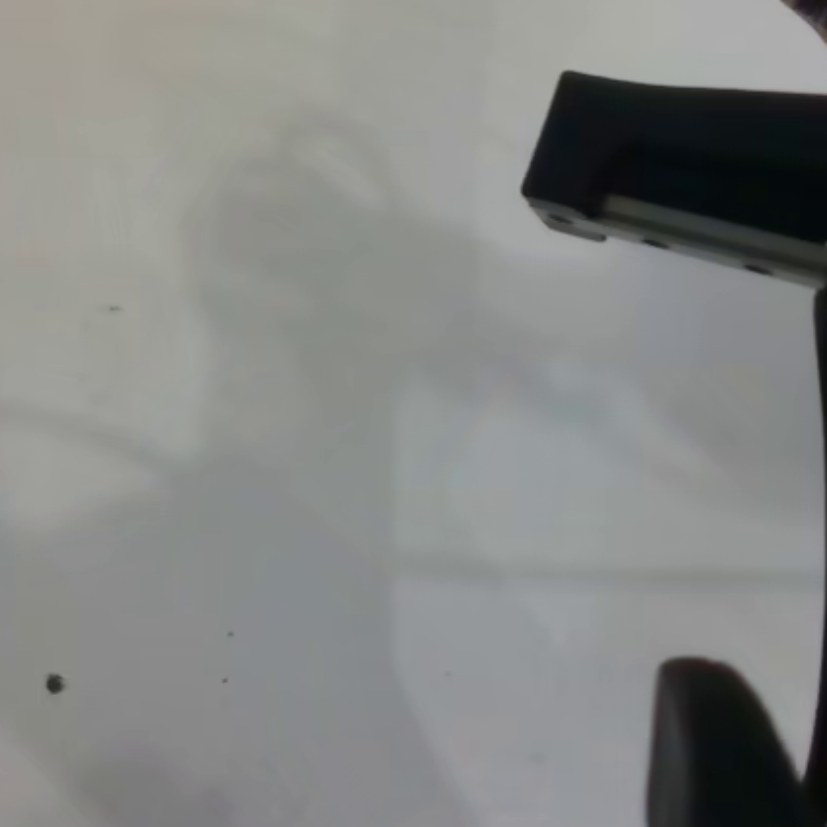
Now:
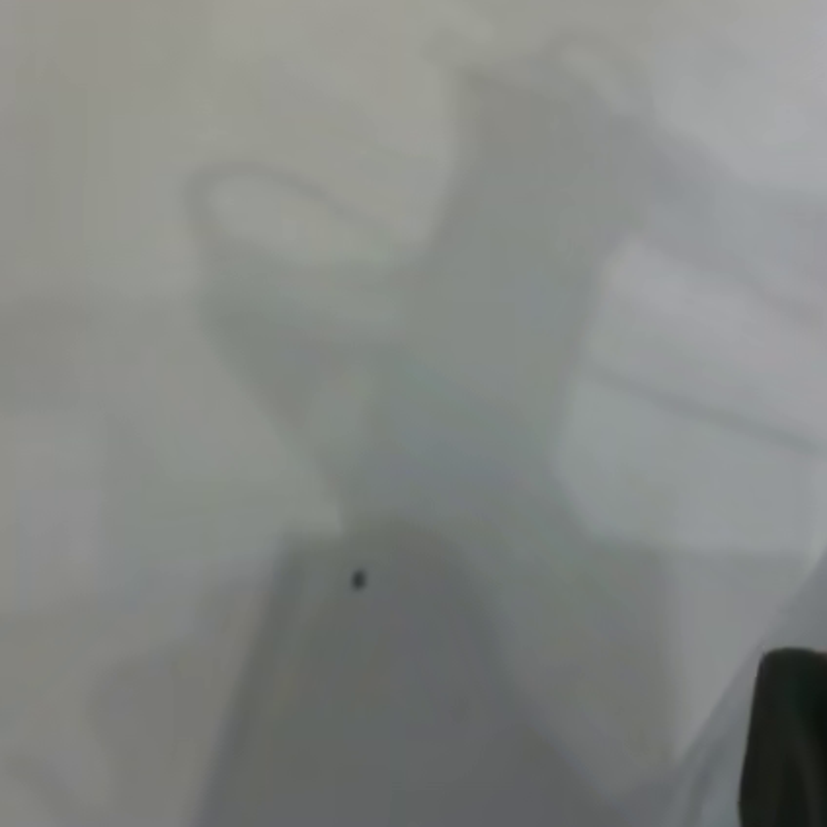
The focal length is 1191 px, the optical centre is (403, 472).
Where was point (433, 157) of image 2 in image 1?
[126, 194]
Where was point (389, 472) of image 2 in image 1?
[67, 576]
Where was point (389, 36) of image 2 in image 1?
[70, 55]
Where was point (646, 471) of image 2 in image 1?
[379, 537]
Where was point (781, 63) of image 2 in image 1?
[525, 71]
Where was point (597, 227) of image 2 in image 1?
[323, 264]
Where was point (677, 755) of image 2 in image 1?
out of view
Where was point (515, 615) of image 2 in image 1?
[224, 726]
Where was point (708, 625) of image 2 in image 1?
[449, 705]
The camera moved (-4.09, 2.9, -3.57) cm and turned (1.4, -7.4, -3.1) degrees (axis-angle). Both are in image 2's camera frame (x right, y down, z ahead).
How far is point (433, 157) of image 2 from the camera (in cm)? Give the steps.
In image 1: (126, 194)
Lens distortion: small
Without the rotation = (126, 194) rotated by (-1.4, 7.4, 3.1) degrees = (299, 220)
Shift in x = 299 - 433 = -134 px
Pixels from centre = 299 - 403 = -104 px
Depth = (focal length × move right - pixels from centre × move ahead) / shift = (1191 × (-4.09) - (-104) × (-3.57)) / (-134) = (-4871.19 - 371.28) / (-134) = -5242.47 / (-134) = 39.1 cm
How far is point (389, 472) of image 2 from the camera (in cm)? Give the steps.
In image 1: (67, 576)
Lens distortion: small
Without the rotation = (67, 576) rotated by (-1.4, 7.4, 3.1) degrees = (222, 588)
Shift in x = 222 - 389 = -167 px
Pixels from centre = 222 - 403 = -181 px
Depth = (focal length × move right - pixels from centre × move ahead) / shift = (1191 × (-4.09) - (-181) × (-3.57)) / (-167) = (-4871.19 - 646.17) / (-167) = -5517.36 / (-167) = 33.0 cm
